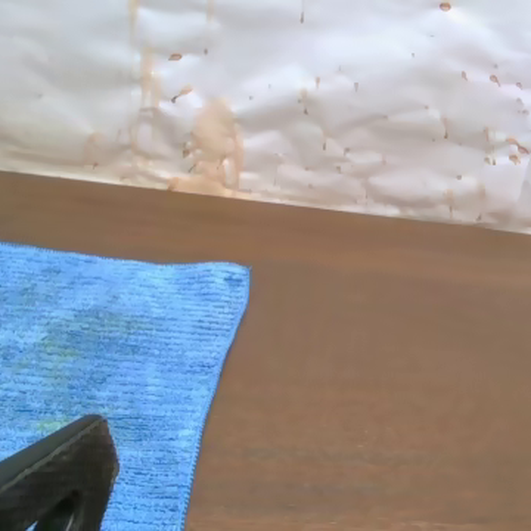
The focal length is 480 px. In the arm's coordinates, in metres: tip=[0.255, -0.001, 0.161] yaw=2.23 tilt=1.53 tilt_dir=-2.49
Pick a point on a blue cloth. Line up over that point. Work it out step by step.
Blue cloth: at (30, 337)
Spot straight below the gripper: below the picture
Gap right in the picture ≈ -0.207 m
Gap up in the picture ≈ 0.191 m
Picture right, in the arm's axes = (cos(yaw), sin(yaw)) = (cos(2.23), sin(2.23)) = (-0.612, 0.790)
Picture up, in the arm's axes = (-sin(yaw), cos(yaw)) = (-0.790, -0.612)
Move = gap right * picture right + gap up * picture up = -0.207 * (-0.612, 0.790) + 0.191 * (-0.790, -0.612) = (-0.024, -0.280) m
Goal = tip + move = (0.255, -0.001) + (-0.024, -0.280) = (0.231, -0.281) m
Length of the move = sqrt((-0.024)^2 + (-0.280)^2) = 0.281 m
Lined up before the move (within 0.02 m)? 0.281 >= 0.02, so no
